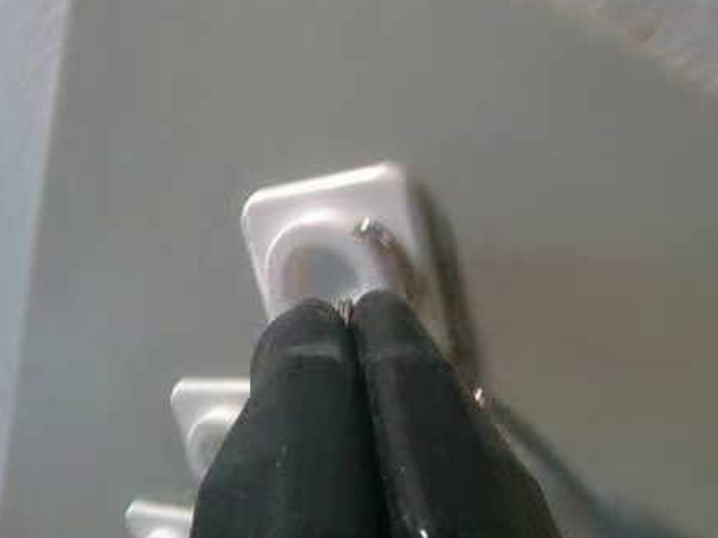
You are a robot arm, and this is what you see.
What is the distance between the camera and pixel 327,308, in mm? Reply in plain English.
Pixel 327,308 sits 97 millimeters from the camera.
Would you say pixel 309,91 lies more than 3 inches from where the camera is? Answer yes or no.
yes
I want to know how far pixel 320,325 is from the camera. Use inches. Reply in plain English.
The distance between the lens and pixel 320,325 is 3.4 inches.
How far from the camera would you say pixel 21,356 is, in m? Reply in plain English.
The z-distance from the camera to pixel 21,356 is 0.229 meters.
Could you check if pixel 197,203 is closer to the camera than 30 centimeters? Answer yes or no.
yes
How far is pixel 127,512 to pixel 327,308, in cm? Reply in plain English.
distance from pixel 127,512 to pixel 327,308 is roughly 15.6 centimeters
